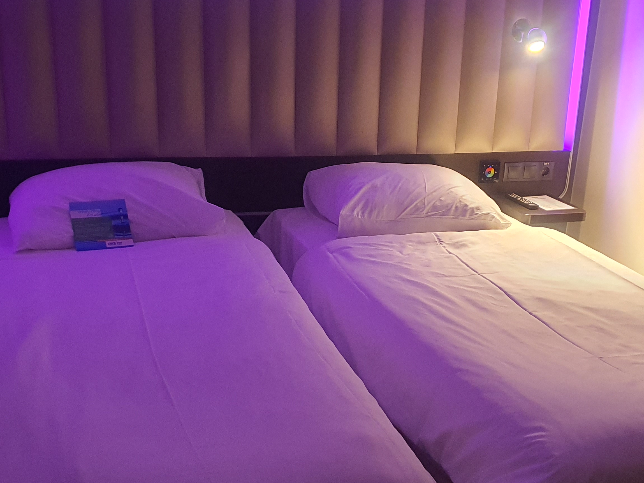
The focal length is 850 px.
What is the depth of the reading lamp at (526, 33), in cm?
328.3
